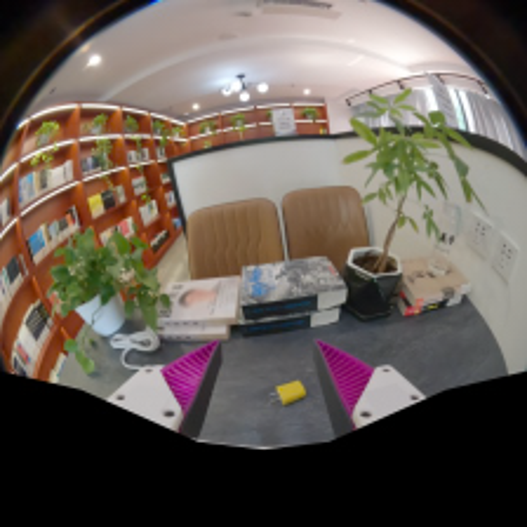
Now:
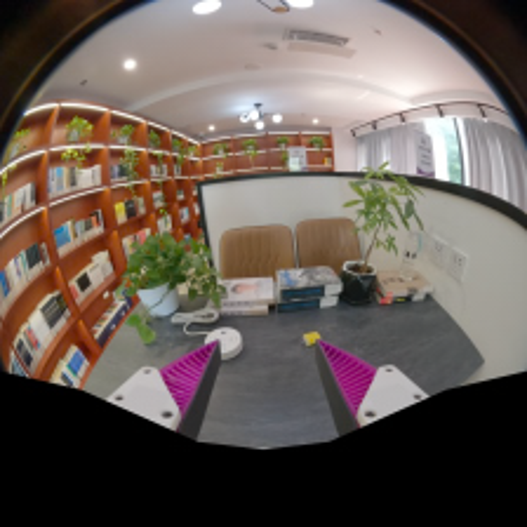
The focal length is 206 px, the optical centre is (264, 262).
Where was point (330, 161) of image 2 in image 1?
[325, 131]
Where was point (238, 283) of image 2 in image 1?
[192, 288]
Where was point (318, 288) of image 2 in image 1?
[307, 299]
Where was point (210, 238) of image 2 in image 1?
[186, 221]
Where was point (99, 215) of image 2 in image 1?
[74, 212]
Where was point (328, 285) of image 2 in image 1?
[322, 294]
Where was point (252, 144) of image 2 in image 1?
[241, 119]
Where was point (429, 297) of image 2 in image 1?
[466, 300]
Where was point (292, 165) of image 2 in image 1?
[279, 130]
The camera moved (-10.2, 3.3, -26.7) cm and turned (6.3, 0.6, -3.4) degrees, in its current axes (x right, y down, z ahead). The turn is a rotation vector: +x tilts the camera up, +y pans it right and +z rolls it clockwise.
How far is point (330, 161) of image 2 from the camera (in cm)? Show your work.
Same point in image 1: (325, 131)
Lens distortion: too large to triangulate
Depth by eye ≈ 438.7 cm
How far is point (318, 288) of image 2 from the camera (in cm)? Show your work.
Same point in image 1: (307, 299)
Lens distortion: small
With the camera's turn undone = (307, 299) rotated by (-6.3, -0.6, 3.4) degrees = (303, 325)
Disparity in y = 325 - 288 = 37 px
Pixels from centre = 325 - 262 = 63 px
Depth = (focal length · move down - pixels from centre · move ahead) / disparity = (206 · 3.3 - 63 · (-26.7)) / 37 = (679.8 - (-1682.1)) / 37 = 2361.9 / 37 = 63.8 cm
